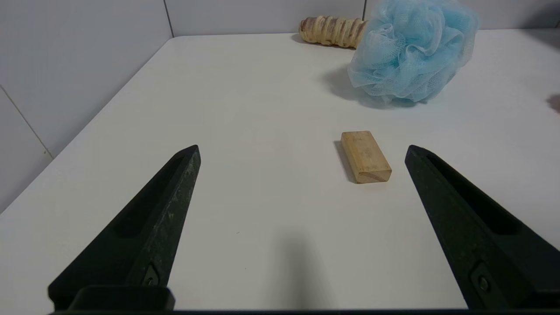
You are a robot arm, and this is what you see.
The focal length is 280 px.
**Question:** How far does pixel [112, 131] lie from the point of view of this shot (millimetres)? Number only.
**Answer:** 329

**Question:** Which of the two, pixel [535, 211] or pixel [537, 278], is further from the camera?
**Answer:** pixel [535, 211]

**Question:** What distance separates pixel [241, 198] from the camera (millimetres)? Number only.
**Answer:** 248

**Question:** Note to self: check how much farther pixel [117, 109] is from the camera than pixel [251, 260]. (in millimetres) Number only.
**Answer:** 161

**Question:** From this vantage point, how far off is pixel [276, 42] (millimetres)? Number only.
**Answer:** 526

